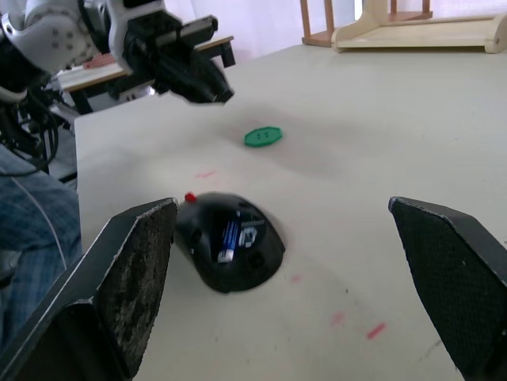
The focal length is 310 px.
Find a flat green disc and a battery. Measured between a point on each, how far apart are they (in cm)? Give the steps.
Flat green disc: at (261, 137), depth ≈ 37.1 cm
Battery: at (230, 235), depth ≈ 20.5 cm
Gap across the image ≈ 9.1 cm
Depth gap = 37.1 - 20.5 = 16.6 cm
Total distance = √(gap across the image² + depth gap²) = √(9.1² + 16.6²) = 18.9 cm
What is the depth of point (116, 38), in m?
0.257
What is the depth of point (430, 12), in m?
0.762
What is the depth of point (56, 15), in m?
0.278
